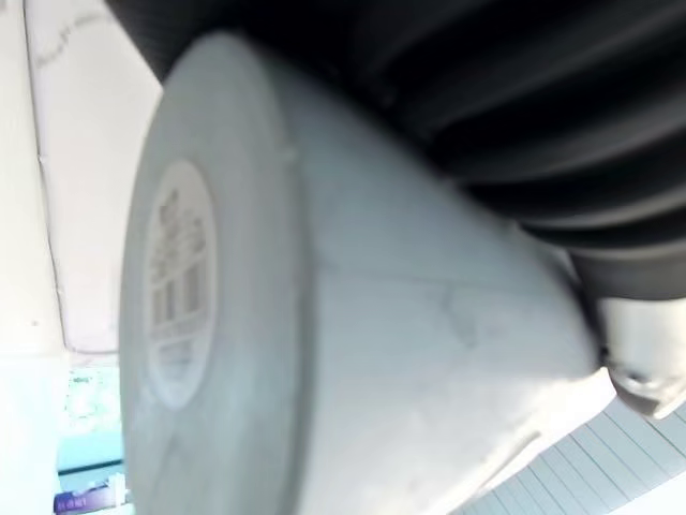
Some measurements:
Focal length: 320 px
[INFO] pixel <464, 271> depth: 0.062 m
[INFO] camera-nearest of pixel <31, 241> and pixel <436, 460>: pixel <436, 460>
[INFO] measured depth of pixel <301, 107>: 0.050 m
